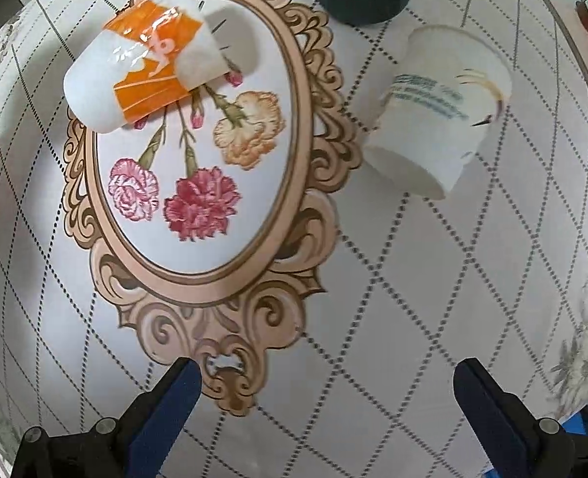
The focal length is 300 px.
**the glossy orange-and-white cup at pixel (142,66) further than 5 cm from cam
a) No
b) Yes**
b

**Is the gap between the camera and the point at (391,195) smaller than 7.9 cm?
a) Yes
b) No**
b

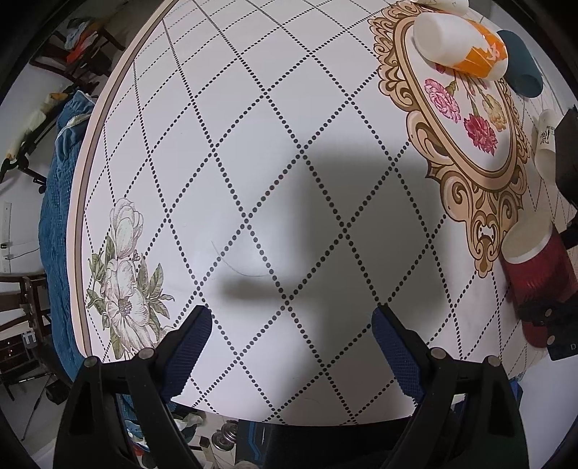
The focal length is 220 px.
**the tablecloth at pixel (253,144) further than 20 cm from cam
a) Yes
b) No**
b

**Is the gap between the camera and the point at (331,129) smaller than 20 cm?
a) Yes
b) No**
a

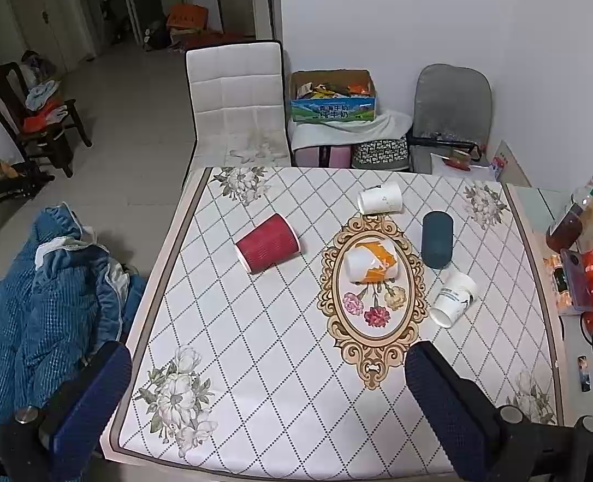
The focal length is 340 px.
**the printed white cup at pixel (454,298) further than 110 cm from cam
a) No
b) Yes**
a

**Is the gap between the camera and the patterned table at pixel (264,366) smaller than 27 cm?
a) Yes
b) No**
b

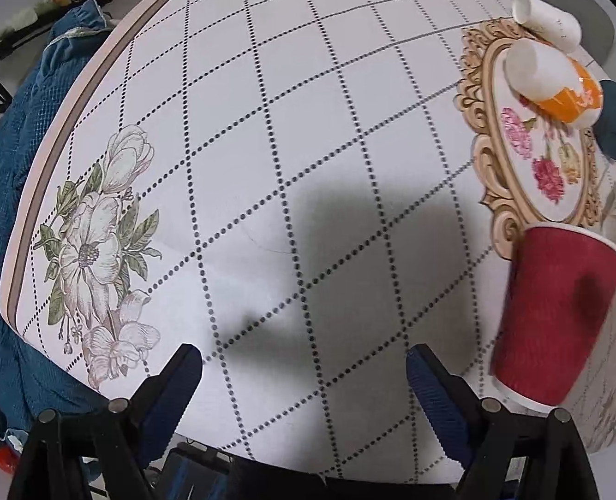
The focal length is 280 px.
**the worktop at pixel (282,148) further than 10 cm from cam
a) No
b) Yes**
b

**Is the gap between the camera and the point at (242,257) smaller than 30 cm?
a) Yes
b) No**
a

